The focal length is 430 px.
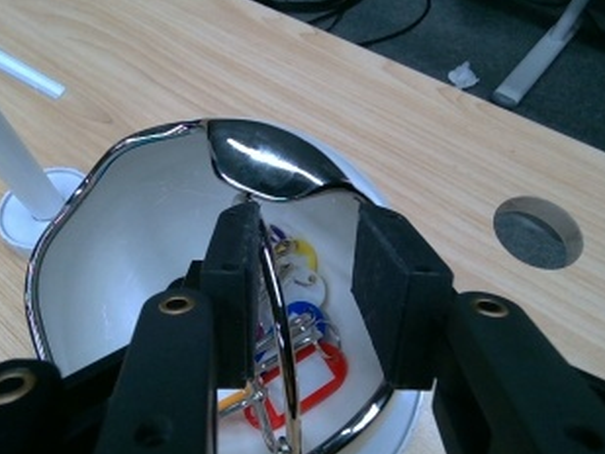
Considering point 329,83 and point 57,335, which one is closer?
point 57,335

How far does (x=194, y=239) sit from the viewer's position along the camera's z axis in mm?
197

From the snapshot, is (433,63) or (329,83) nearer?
(329,83)

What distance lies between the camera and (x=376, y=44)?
134.9 cm

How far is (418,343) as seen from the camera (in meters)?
0.08

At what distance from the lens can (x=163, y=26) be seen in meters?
0.35

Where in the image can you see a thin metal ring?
(277,314)

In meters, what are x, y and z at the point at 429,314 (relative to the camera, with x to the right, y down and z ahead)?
(0.022, 0.015, 0.075)

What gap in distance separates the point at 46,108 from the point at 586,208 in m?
0.37

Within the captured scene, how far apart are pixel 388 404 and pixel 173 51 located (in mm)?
315

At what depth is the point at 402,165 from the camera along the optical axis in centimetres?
28.2

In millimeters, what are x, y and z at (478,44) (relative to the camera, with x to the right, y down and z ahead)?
(547, -571, 1357)

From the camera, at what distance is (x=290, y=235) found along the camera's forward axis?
20.7cm

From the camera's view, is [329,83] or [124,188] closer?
[124,188]

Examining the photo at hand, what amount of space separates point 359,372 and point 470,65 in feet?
4.41

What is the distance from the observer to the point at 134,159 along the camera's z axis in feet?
0.51

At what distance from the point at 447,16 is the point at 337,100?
1.34m

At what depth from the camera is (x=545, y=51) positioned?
1294mm
